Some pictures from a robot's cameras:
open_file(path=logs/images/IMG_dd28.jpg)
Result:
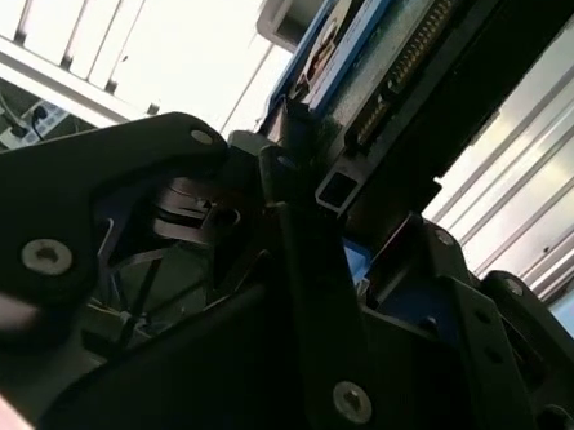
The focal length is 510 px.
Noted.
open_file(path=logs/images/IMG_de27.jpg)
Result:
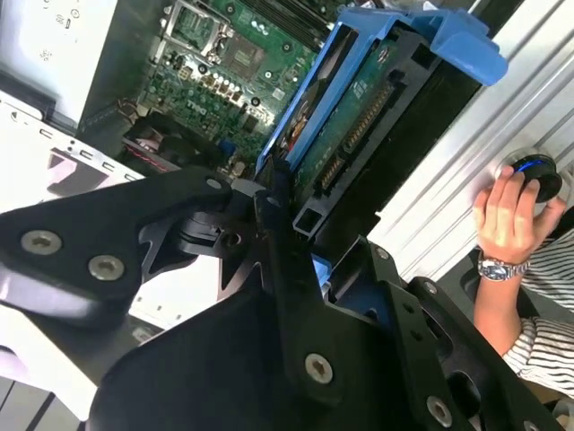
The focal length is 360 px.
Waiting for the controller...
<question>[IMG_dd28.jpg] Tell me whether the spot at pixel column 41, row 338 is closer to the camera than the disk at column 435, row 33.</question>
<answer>Yes.</answer>
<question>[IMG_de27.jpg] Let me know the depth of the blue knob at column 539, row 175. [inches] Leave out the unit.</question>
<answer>17.7</answer>
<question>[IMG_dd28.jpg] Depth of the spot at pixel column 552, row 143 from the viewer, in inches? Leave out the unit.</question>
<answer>17.5</answer>
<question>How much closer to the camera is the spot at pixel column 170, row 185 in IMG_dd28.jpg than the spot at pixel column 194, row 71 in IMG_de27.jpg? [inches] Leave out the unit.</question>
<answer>12.9</answer>
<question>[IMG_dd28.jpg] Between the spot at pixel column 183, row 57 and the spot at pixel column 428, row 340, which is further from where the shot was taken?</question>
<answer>spot at pixel column 183, row 57</answer>
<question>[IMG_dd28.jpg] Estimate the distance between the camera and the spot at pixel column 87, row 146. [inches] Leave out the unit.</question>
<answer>3.6</answer>
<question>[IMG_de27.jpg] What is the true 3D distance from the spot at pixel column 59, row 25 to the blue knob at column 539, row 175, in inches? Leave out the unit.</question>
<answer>21.4</answer>
